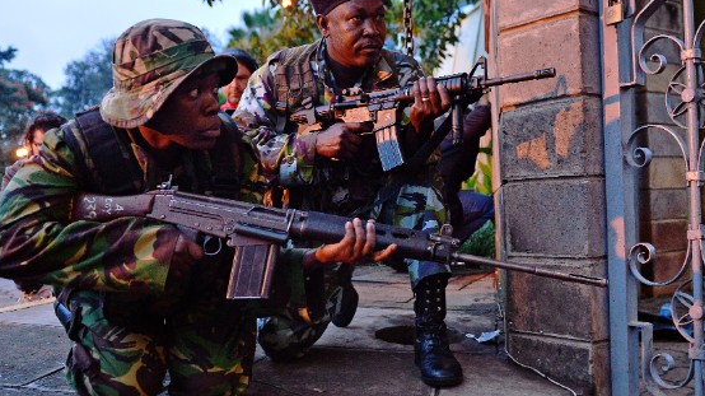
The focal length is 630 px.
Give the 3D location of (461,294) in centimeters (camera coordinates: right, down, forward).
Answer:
(78, 69, 453)

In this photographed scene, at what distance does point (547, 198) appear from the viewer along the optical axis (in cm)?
241

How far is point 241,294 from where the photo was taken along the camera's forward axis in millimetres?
2031

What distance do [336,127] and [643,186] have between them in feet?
9.54

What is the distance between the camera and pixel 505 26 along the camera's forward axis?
8.27 feet

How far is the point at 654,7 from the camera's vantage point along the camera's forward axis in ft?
6.53

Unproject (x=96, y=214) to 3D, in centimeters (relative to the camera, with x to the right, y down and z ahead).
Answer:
(-85, 6, 212)

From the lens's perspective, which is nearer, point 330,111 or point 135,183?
point 135,183

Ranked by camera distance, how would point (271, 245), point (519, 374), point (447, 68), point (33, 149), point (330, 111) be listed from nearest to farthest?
point (271, 245), point (519, 374), point (330, 111), point (33, 149), point (447, 68)

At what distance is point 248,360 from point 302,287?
1.16ft

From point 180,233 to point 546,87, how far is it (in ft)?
4.72

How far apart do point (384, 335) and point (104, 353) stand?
141cm

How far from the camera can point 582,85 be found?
7.43 feet

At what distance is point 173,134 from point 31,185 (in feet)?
1.56

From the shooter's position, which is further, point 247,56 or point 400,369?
point 247,56

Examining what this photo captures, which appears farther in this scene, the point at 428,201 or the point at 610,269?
the point at 428,201

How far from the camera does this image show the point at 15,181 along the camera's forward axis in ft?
6.78

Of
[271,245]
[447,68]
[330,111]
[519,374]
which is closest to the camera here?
[271,245]

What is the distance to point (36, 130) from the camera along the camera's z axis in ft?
15.8

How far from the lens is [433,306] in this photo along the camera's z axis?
8.27 ft

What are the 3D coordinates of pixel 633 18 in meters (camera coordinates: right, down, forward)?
(0.98, -0.63, 2.18)

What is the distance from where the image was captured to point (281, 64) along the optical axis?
3184mm

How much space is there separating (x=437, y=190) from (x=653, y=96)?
281 cm
